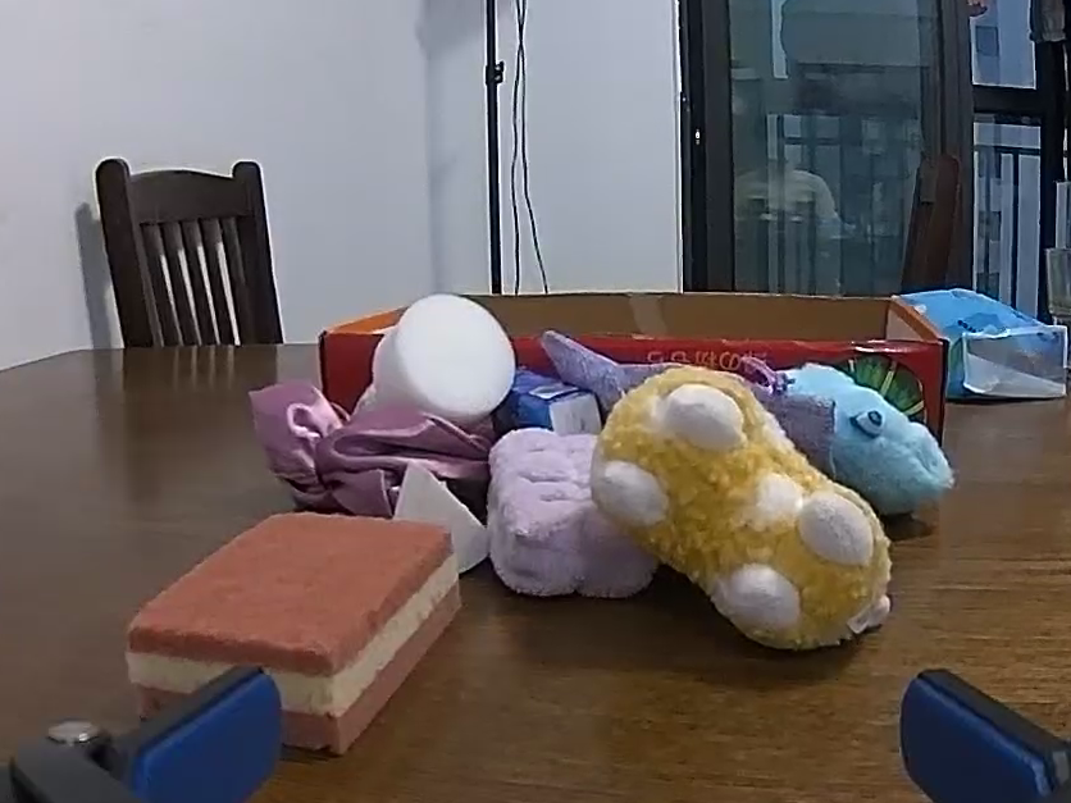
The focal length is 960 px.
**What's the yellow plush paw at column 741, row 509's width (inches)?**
2.1 inches

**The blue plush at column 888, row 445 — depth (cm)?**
36.6 centimetres

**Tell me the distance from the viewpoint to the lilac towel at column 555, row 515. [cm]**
32.1 centimetres

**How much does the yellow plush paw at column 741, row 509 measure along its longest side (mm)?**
106 millimetres

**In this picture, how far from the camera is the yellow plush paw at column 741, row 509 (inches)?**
10.9 inches

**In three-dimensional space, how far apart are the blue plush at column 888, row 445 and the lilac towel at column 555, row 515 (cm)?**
13.9 centimetres

